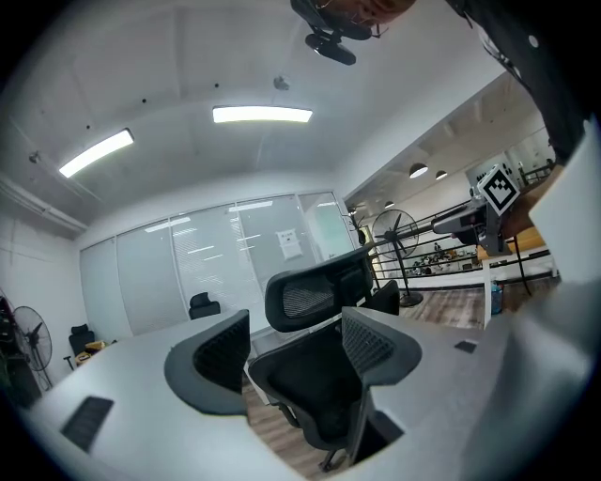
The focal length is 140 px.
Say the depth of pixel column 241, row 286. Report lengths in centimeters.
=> 173.8 cm
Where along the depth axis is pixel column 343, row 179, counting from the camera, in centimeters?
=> 287.7 cm
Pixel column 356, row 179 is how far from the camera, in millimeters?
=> 2632 mm
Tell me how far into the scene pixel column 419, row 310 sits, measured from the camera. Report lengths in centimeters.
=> 129.2 cm
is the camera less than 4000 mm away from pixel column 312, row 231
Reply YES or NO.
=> YES
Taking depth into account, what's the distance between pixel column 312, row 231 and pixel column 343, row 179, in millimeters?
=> 1473 mm
